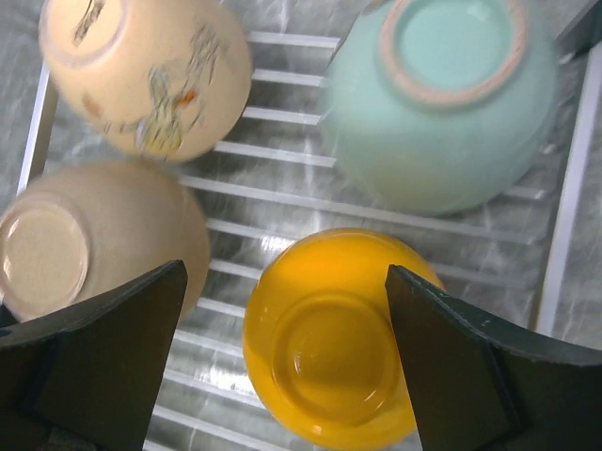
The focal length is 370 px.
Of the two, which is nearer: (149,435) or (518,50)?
(518,50)

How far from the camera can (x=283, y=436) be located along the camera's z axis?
24.9cm

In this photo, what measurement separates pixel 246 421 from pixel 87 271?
0.515 feet

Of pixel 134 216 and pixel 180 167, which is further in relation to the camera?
pixel 180 167

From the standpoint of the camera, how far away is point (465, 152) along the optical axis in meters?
0.15

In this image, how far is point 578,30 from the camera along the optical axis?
0.17 metres

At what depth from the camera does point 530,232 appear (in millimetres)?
223

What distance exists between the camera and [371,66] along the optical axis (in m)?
0.15

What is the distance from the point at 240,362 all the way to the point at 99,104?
18.4 cm

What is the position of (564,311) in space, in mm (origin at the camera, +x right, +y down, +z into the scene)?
(158, 50, 217)

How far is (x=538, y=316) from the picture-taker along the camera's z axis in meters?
0.16

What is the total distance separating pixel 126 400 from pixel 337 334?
0.07m

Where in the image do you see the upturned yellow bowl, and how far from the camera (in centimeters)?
(329, 343), 13.9 centimeters

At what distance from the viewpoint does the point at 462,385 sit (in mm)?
78

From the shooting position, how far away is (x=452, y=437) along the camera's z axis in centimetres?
8.4

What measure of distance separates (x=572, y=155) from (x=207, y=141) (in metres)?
0.18

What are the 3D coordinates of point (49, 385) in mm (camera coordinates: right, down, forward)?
(-49, 31, 71)

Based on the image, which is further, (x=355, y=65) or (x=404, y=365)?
(x=355, y=65)
